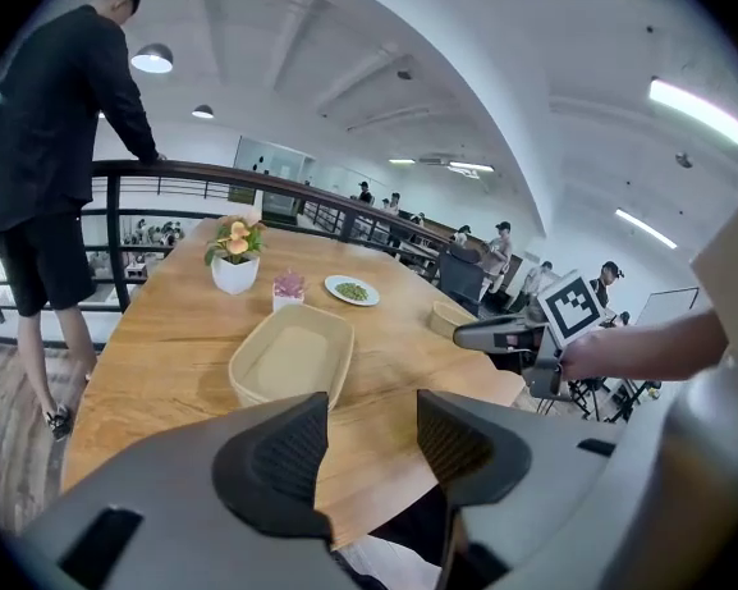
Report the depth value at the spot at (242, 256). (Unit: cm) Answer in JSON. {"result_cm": 33.0}
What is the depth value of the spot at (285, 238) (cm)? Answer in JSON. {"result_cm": 75.8}
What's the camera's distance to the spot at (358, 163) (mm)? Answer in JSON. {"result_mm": 5489}
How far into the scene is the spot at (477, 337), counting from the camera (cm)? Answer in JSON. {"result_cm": 23.9}
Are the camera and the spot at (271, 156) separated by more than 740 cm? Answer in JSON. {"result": false}
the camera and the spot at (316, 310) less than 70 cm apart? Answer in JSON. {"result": true}
